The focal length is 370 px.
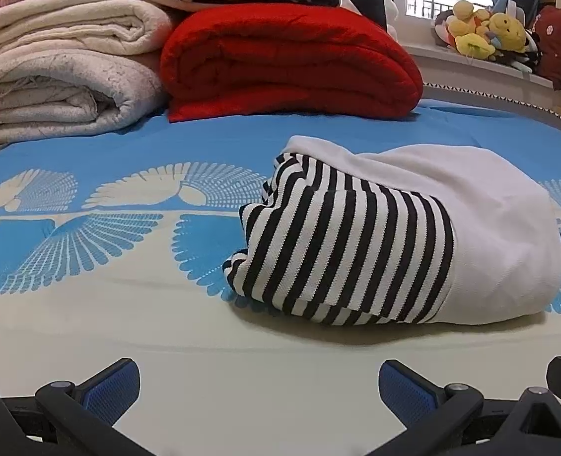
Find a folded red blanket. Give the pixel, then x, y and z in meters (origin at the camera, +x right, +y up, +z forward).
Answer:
(291, 65), at (0.024, 0.336, 0.709)

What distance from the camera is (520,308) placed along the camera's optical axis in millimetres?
258

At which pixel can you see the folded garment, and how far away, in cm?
[395,244], 25.5 cm

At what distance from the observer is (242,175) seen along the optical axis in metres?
0.512

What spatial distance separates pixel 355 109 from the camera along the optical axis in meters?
0.769

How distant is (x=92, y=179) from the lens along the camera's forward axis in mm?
524

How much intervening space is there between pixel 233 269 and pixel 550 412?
9.29 inches

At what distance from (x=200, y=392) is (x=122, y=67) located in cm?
71.4

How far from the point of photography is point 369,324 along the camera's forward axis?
277 mm

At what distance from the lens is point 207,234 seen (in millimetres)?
389

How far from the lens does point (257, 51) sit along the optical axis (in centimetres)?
68.3

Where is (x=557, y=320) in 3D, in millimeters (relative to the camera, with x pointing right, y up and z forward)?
(266, -78, 270)

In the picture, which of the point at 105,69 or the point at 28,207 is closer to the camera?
the point at 28,207

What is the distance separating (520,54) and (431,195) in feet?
4.544

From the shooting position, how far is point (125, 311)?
0.949 feet

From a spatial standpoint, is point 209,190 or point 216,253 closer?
point 216,253

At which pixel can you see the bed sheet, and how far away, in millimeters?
(38, 318), 276 millimeters

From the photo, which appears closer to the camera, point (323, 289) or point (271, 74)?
point (323, 289)

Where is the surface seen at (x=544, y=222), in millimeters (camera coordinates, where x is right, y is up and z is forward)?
(246, 13, 279)

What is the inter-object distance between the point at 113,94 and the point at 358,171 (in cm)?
56.5
